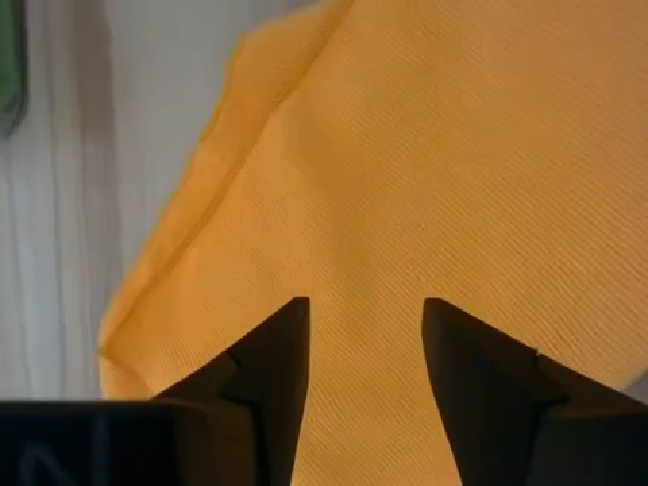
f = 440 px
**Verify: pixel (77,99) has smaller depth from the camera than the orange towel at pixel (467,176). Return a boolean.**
false

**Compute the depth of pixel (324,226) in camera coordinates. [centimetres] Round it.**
~19 centimetres

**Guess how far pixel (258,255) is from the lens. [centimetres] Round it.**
~20 centimetres

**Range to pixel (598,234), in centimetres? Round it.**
~15 centimetres

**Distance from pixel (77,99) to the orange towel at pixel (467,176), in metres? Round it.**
~0.23 metres

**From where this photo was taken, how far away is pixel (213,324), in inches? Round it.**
~8 inches

